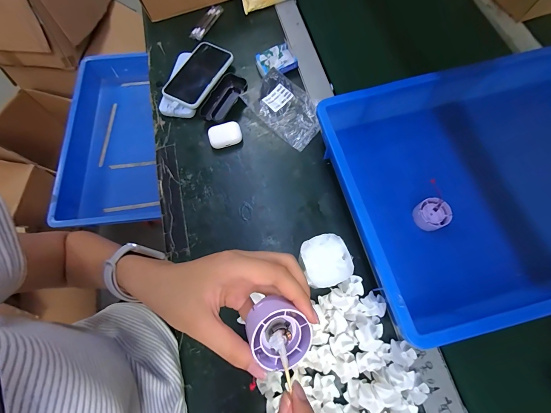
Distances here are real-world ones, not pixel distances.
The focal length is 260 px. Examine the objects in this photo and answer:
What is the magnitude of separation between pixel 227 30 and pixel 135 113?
0.441m

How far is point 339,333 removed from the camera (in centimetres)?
34.4

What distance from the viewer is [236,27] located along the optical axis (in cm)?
59.7

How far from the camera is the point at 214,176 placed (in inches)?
18.47

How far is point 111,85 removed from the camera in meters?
0.872

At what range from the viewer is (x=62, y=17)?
873 mm

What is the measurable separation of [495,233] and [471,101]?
0.776 feet

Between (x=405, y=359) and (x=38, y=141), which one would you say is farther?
(x=38, y=141)

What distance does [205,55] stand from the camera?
52.7 cm

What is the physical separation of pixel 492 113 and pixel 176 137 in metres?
0.583

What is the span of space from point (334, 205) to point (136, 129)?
0.709 metres

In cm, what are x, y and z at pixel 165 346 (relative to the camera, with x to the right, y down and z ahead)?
(-19.3, 24.6, 46.0)

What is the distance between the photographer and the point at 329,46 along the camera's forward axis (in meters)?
1.342

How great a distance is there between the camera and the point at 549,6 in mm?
551

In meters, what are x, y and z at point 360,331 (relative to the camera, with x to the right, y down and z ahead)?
(0.112, 0.164, 0.343)

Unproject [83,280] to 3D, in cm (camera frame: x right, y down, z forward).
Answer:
(-25.0, 9.7, 34.2)

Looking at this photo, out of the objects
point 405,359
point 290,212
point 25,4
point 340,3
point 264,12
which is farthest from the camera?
point 340,3

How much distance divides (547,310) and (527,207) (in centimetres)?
20.0

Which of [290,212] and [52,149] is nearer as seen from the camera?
[290,212]

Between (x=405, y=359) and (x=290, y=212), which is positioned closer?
(x=405, y=359)

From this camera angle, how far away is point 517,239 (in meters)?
0.416

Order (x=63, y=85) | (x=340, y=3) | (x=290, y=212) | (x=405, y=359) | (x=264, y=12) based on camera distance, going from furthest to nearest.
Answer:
(x=340, y=3), (x=63, y=85), (x=264, y=12), (x=290, y=212), (x=405, y=359)

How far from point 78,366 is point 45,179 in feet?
3.103
